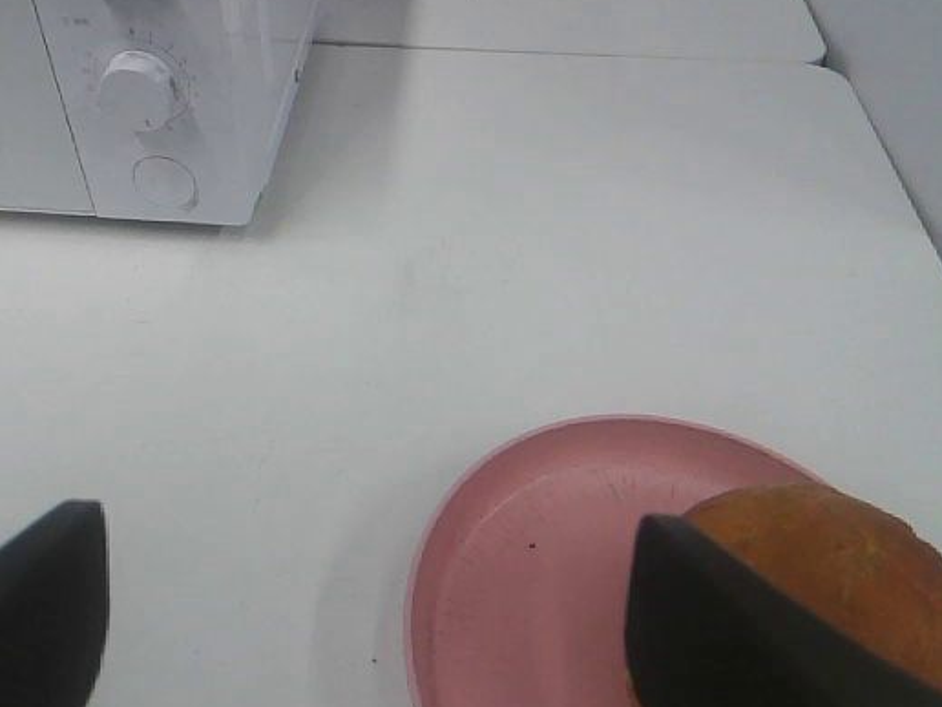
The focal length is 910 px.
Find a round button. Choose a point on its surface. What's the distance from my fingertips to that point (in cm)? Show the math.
Where the fingertips would meet: pixel (379, 571), depth ≈ 12.0 cm
Round button: pixel (165, 179), depth ≈ 51.3 cm
Forward = object depth − fingertip depth = 51.3 − 12.0 = 39.3 cm
Right of the fingertips ≈ -12.0 cm
Down from the fingertips ≈ -11.8 cm
Total distance = √(forward² + right² + down²) = √(39.3² + (-12.0)² + (-11.8)²) = 42.8 cm
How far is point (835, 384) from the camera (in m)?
0.457
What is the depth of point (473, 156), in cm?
59.6
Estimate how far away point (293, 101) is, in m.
0.624
